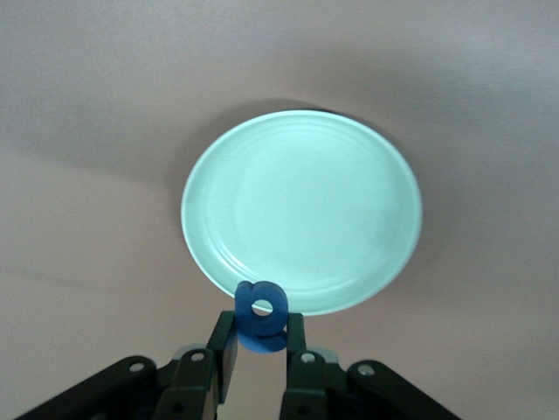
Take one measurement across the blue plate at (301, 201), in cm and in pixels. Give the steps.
True size ≈ 19.6 cm
Edges: (188, 179), (417, 240)
Size in pixels = √((417 - 188)² + (240 - 179)²) = 237 px
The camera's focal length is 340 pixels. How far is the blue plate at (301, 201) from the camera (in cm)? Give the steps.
Depth = focal length × true size / size in pixels = 340 × 19.6 / 237 = 28.1 cm
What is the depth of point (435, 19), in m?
0.232
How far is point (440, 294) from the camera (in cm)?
35.3
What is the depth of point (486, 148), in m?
0.275
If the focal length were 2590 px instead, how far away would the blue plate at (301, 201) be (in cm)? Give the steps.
Depth = focal length × true size / size in pixels = 2590 × 19.6 / 237 = 214.2 cm
